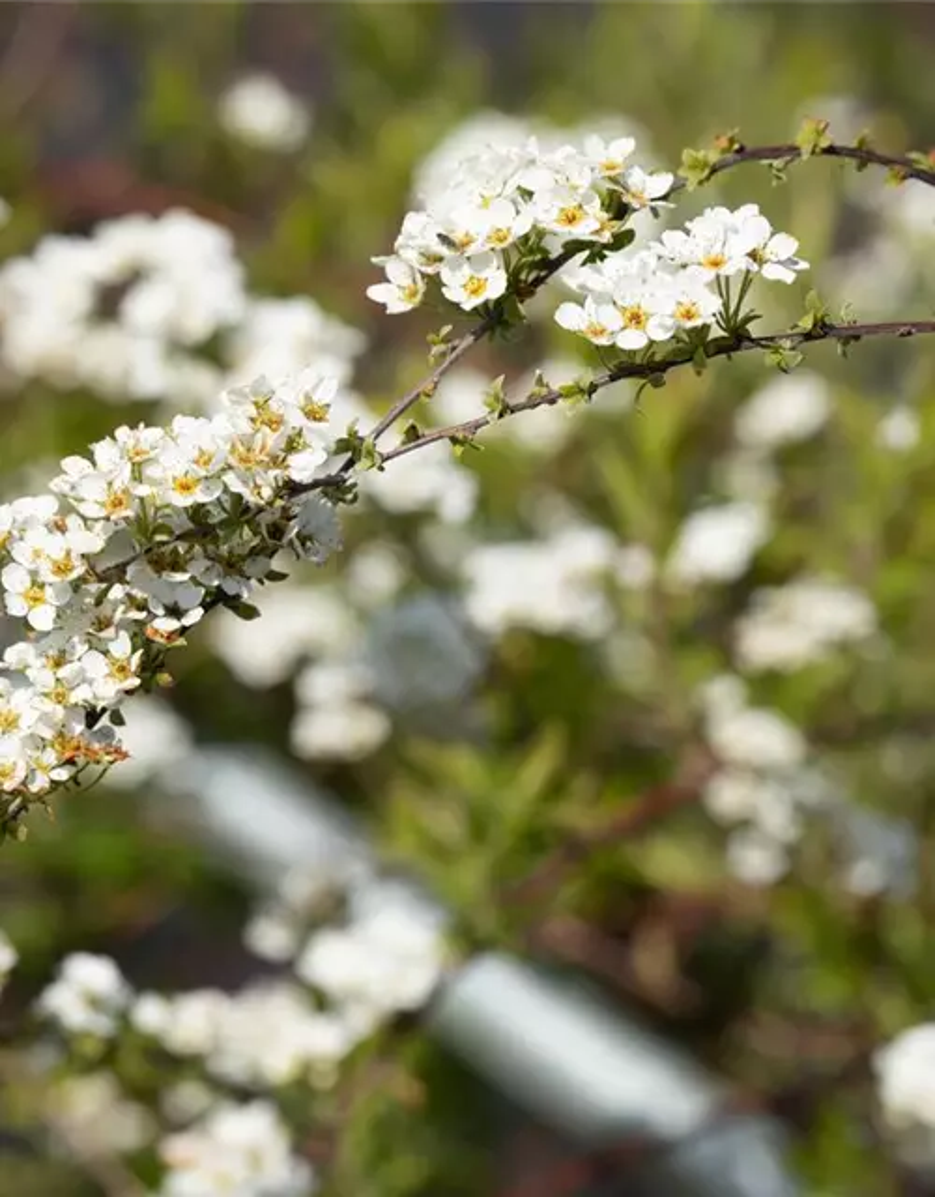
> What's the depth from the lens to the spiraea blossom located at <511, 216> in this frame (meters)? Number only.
0.393
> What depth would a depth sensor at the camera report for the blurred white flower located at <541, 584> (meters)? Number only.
0.611
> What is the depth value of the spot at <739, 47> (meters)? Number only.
0.801
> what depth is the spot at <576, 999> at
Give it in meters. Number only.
0.642
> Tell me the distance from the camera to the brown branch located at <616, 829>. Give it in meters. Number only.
0.592
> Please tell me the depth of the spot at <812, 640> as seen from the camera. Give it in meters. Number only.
0.624
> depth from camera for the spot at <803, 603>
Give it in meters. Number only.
0.630
